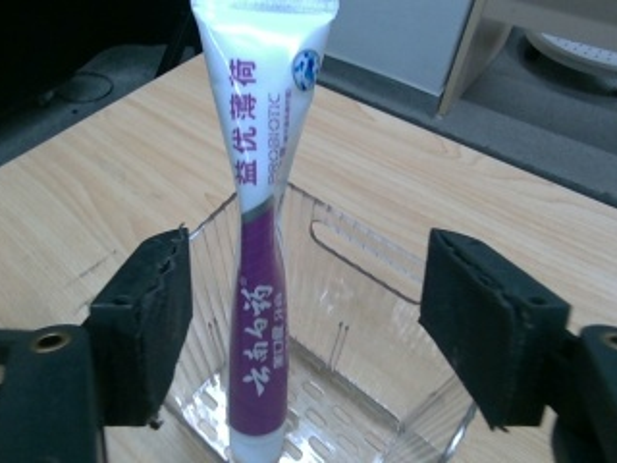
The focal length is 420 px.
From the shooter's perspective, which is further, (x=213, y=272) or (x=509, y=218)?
(x=509, y=218)

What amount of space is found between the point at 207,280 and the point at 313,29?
10.7 centimetres

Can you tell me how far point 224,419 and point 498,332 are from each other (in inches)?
7.10

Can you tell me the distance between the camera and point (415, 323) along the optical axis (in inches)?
6.68

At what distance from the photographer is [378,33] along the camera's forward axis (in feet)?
4.497

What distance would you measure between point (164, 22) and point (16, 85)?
555mm

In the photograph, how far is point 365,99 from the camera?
4.557 feet

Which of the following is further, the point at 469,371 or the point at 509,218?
the point at 509,218

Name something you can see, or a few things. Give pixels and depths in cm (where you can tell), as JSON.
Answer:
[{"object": "white-and-purple toothpaste tube", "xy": [265, 280], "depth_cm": 15.0}, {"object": "clear ribbed plastic box", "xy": [367, 280]}]

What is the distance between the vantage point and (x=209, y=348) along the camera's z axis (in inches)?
8.34

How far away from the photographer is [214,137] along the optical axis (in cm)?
36.7

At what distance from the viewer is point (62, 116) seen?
133.9cm

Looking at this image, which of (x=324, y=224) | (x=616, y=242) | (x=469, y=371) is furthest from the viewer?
(x=616, y=242)

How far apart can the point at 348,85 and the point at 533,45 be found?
32.33 inches

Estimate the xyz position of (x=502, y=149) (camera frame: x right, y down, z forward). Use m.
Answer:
(0.580, -0.247, 1.313)

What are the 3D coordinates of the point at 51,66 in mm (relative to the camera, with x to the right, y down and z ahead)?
(-818, -525, 1260)

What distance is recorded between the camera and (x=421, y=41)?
1.311 meters

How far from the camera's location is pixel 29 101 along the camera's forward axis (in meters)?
1.267
